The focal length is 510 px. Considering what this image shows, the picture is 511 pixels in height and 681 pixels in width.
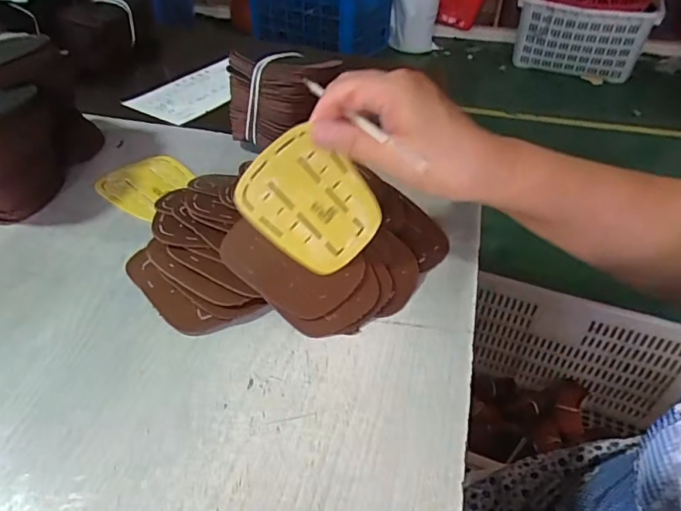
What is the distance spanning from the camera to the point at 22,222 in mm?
401

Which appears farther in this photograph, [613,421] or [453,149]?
[613,421]

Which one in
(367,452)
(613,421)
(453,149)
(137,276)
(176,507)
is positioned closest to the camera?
(176,507)

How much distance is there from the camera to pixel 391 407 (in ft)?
0.949

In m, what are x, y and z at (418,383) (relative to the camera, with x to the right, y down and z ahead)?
(0.046, 0.076, 0.302)

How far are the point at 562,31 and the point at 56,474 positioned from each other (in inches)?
104.47

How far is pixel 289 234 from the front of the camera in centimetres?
33.9

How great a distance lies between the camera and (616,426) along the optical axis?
114.8 centimetres

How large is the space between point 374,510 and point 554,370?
1.015 m

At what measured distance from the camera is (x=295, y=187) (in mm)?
340

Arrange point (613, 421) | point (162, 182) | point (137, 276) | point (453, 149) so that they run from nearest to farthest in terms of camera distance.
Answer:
point (453, 149) → point (137, 276) → point (162, 182) → point (613, 421)

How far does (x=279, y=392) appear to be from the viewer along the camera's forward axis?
0.295 meters

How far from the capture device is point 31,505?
24.0 cm

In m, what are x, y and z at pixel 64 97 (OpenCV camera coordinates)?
(-0.245, -0.140, 0.444)

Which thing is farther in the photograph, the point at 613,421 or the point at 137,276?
the point at 613,421

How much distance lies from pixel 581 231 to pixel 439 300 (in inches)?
4.10

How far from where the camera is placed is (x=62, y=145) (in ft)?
1.418

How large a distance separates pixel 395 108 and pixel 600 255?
179 millimetres

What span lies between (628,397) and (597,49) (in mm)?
1812

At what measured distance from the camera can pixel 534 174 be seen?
323 mm

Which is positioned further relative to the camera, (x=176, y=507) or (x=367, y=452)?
(x=367, y=452)

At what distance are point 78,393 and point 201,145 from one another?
286mm

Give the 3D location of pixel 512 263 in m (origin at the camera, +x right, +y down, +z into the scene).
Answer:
(0.352, 0.016, 1.049)
